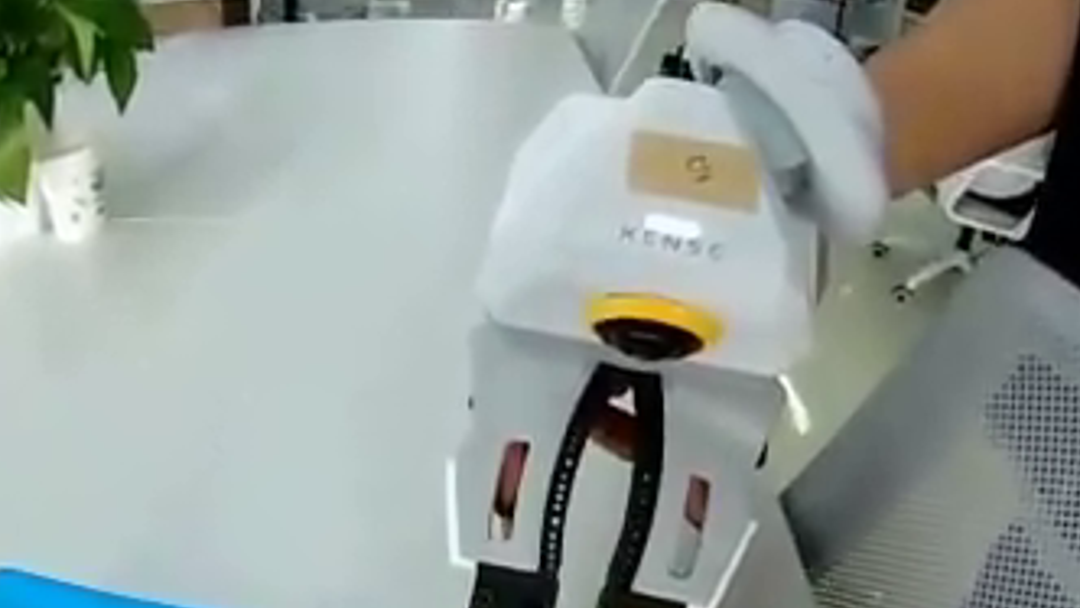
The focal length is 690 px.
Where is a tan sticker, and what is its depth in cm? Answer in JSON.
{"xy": [704, 170], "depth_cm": 12.3}
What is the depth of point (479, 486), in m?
0.18
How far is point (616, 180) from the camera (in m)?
0.12
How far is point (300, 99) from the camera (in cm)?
86.5
